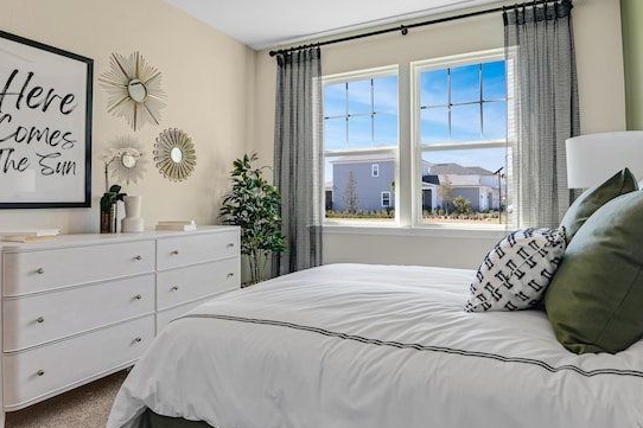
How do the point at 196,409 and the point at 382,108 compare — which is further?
the point at 382,108

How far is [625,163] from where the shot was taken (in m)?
2.13

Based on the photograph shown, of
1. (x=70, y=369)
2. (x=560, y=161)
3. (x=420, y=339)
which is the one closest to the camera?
(x=420, y=339)

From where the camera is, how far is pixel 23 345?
189 centimetres

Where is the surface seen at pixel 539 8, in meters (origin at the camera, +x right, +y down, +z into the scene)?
(1.65, -1.55, 3.02)

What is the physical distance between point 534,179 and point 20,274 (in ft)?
10.5

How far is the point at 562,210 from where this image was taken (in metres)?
2.88

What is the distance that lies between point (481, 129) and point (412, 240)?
1106mm

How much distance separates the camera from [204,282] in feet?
9.67

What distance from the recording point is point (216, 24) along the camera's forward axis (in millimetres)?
3695

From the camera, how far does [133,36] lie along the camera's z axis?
3041mm

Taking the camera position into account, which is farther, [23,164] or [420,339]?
[23,164]

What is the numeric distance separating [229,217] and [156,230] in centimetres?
102

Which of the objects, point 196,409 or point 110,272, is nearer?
point 196,409

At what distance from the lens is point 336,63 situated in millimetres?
3884

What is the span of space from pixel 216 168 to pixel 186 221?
795 mm

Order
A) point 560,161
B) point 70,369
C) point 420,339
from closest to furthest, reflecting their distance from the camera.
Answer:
1. point 420,339
2. point 70,369
3. point 560,161

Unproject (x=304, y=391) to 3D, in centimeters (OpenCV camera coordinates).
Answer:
(-4, 46, 105)

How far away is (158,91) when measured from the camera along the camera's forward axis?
3.25 meters

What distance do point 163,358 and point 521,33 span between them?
129 inches

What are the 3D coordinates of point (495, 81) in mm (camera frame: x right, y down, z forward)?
(1454, -1111, 3352)

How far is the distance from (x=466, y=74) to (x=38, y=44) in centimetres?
310

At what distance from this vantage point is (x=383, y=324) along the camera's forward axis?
1.17 metres
